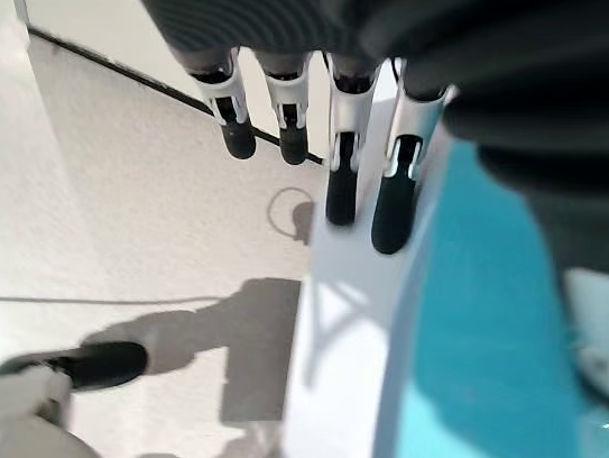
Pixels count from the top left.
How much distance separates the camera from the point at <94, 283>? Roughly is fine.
Measured from the camera, the point at <94, 283> is 60 cm away.

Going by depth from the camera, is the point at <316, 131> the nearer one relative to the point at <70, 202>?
No

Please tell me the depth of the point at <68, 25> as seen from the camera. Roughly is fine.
From the viewpoint of this photo, the point at <68, 25> is 61 cm away.

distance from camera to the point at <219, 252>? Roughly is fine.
The point at <219, 252> is at a depth of 72 cm.

